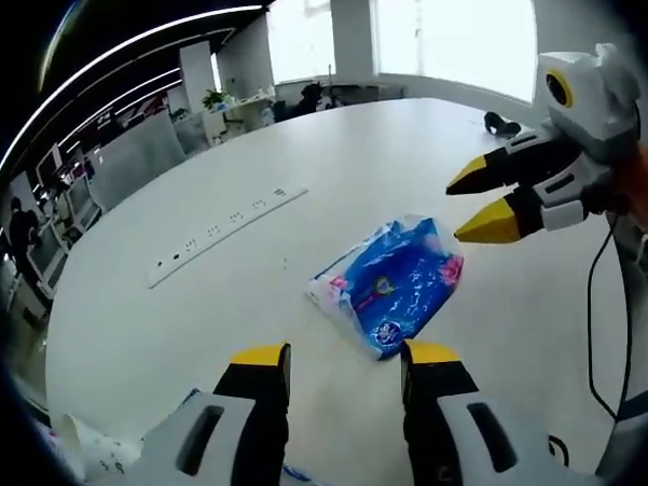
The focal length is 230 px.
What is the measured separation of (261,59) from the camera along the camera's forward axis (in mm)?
3200

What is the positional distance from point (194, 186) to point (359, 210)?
1.323ft

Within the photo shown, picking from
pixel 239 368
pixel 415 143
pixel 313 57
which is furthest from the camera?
pixel 313 57

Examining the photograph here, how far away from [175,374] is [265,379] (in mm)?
170

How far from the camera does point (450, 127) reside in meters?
0.637

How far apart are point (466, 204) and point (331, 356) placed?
0.953 feet

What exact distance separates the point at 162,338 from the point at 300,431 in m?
0.178

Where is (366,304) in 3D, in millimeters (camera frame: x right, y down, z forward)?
(35, 51, 183)

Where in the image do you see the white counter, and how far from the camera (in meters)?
(230,295), 0.227 meters

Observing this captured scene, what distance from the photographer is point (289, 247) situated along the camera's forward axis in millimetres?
272

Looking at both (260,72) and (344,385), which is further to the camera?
(260,72)

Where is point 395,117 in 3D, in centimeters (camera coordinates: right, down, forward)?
(25.8, -46.9, 73.0)

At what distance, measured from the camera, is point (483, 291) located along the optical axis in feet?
0.614

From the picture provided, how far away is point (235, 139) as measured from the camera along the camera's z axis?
2.461 ft

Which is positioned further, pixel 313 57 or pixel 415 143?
pixel 313 57

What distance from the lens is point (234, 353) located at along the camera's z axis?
0.582ft

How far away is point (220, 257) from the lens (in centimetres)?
27.5

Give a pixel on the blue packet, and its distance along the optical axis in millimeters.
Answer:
[389,289], 194 millimeters

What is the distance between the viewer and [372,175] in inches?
15.11
